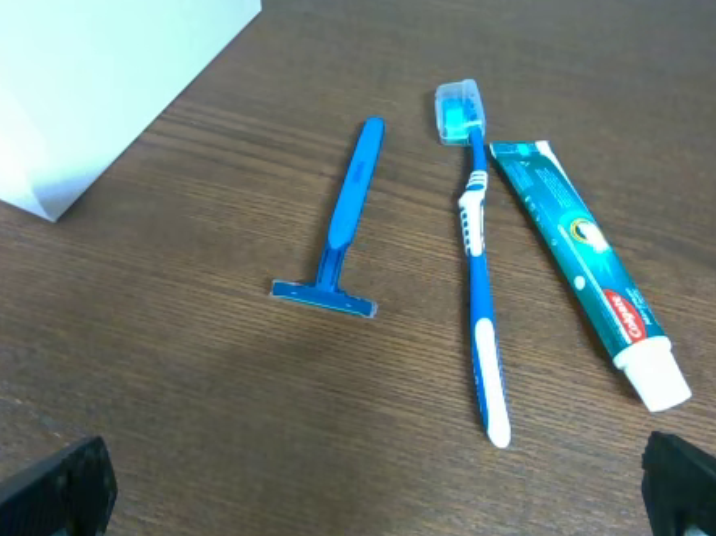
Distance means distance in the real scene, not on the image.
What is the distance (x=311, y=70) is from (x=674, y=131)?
211 millimetres

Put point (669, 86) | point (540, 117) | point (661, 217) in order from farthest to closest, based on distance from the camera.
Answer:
point (669, 86), point (540, 117), point (661, 217)

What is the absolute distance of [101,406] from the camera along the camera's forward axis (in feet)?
0.622

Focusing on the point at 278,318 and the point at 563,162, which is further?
the point at 563,162

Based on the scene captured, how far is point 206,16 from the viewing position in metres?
0.286

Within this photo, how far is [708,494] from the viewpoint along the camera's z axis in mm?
75

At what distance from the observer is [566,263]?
224 mm

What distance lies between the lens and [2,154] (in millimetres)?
208

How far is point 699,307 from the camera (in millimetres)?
231

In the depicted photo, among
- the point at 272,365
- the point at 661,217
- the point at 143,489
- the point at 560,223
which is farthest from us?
the point at 661,217

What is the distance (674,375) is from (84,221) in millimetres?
251

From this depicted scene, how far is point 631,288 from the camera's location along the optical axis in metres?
0.209

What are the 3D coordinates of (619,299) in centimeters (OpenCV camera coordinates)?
(10.3, 1.2, 20.5)

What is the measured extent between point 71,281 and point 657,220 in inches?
10.67

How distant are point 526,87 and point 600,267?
0.462 feet

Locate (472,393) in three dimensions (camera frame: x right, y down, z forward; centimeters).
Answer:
(4.4, 4.8, 20.1)

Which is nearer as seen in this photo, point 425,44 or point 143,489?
point 143,489

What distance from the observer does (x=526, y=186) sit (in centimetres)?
25.0

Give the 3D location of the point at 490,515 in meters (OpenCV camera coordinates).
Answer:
(0.045, 0.085, 0.177)

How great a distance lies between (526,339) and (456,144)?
0.371 feet

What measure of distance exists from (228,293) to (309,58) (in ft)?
0.535

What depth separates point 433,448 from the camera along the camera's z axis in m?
0.189

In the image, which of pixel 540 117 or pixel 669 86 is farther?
pixel 669 86
